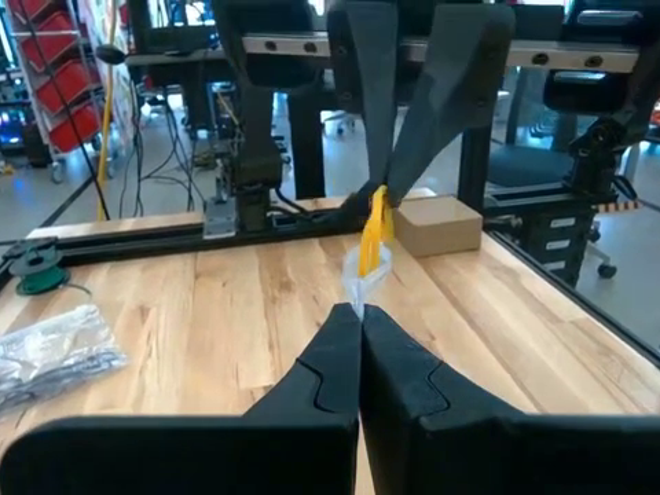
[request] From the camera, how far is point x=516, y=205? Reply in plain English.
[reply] Measured from the camera, point x=516, y=205 is 77.4 cm away.
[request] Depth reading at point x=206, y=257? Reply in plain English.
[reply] The depth at point x=206, y=257 is 67.5 cm.
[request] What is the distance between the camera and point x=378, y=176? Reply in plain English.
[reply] The estimated depth of point x=378, y=176 from the camera is 16.6 cm.
